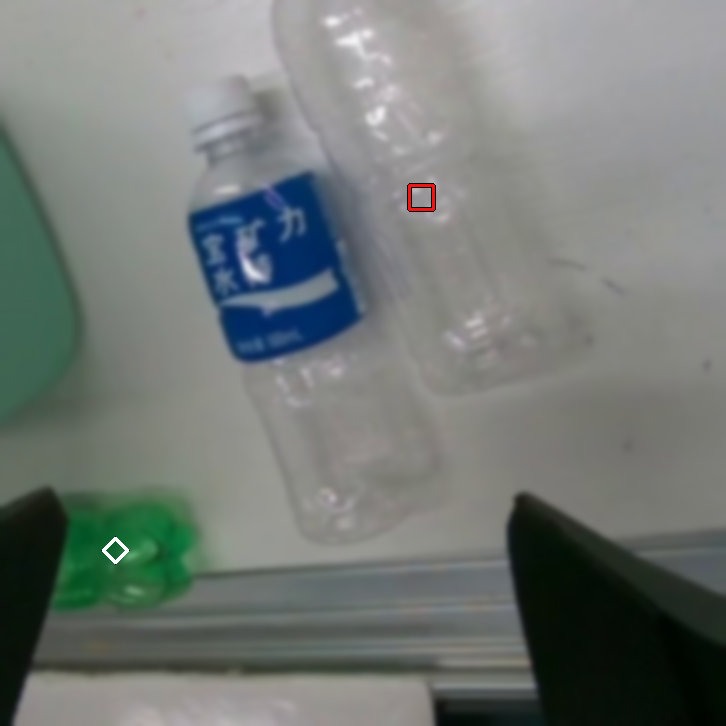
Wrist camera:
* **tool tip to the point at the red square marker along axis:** 8.1 inches.
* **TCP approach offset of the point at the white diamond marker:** 4.8 inches.
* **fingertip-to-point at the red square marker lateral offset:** 2.1 inches to the right.
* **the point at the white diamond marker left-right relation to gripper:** Left.
